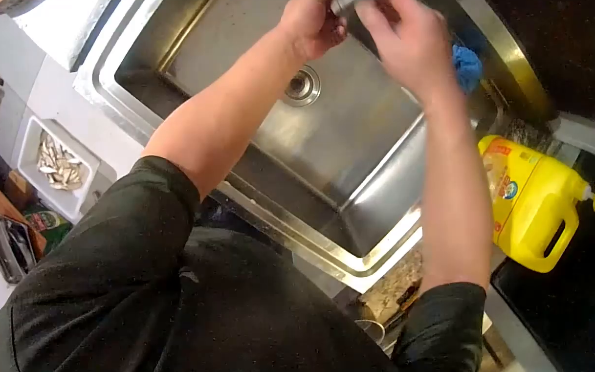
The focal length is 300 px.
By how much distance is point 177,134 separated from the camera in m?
0.296

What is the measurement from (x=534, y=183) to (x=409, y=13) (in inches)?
14.45

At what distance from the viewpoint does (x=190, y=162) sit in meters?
0.298

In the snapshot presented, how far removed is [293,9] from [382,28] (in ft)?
0.446

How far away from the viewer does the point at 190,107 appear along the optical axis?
0.307 m

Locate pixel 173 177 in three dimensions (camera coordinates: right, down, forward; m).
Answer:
(-0.123, -0.007, 0.283)

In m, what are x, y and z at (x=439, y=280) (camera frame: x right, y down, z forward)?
(0.163, 0.112, 0.308)

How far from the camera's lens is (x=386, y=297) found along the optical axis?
70.4 centimetres

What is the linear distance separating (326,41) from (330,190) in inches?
20.23

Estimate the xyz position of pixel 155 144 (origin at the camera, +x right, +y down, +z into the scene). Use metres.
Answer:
(-0.151, -0.042, 0.294)

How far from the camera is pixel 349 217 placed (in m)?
0.773

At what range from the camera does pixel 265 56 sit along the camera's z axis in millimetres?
327

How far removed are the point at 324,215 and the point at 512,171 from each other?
1.838 feet

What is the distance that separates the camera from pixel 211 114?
0.307 metres

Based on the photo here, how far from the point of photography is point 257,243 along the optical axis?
488 millimetres

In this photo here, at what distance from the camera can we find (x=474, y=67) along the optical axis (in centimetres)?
46.6

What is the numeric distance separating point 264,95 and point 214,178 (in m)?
0.110
